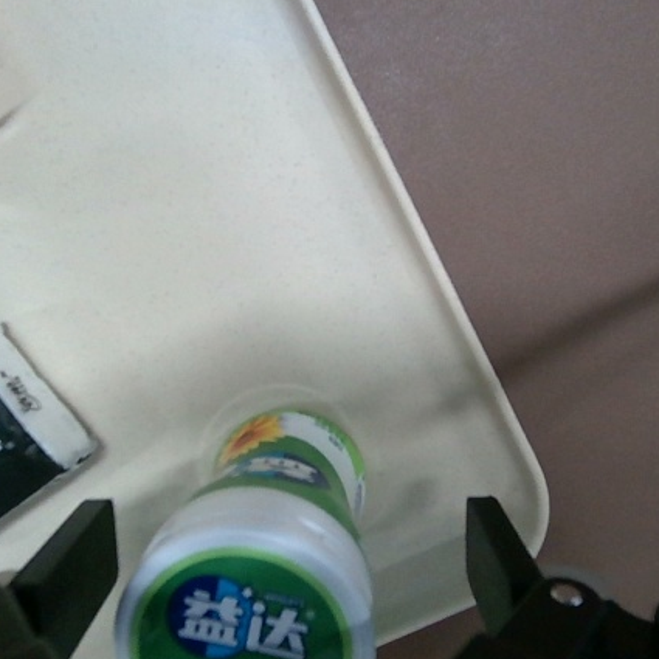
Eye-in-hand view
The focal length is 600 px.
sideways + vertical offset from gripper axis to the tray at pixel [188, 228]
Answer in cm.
3.7 left; 7.0 up
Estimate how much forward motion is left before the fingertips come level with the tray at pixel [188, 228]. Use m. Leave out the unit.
0.047
